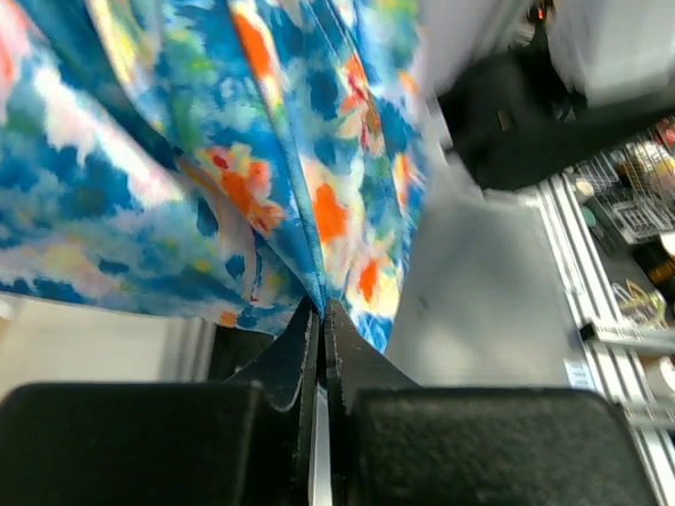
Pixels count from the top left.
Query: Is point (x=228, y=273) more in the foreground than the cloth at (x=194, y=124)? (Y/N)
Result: N
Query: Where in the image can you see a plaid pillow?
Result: I can't find the plaid pillow in this picture.
